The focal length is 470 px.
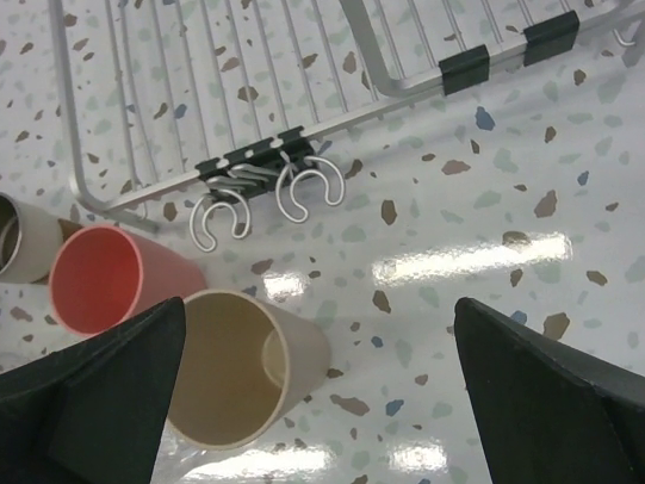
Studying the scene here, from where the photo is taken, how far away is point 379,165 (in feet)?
1.261

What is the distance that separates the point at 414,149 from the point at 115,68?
0.325 metres

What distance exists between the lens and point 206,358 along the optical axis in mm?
311

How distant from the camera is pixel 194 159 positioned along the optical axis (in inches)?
17.23

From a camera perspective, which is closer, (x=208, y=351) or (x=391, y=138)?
(x=208, y=351)

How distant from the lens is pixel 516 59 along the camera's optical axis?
0.297 m

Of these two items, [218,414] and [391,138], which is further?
[391,138]

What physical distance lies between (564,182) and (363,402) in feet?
0.724

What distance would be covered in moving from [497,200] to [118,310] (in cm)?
30.6

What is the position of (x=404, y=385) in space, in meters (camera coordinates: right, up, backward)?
(0.061, -0.107, -0.347)

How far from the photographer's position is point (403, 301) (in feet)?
1.178

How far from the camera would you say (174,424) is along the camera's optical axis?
257 mm

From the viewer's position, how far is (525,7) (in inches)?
14.47

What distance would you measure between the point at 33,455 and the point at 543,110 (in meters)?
0.377

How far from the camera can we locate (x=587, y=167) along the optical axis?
0.338 meters

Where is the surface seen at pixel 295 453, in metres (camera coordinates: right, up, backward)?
(-0.021, -0.165, -0.361)
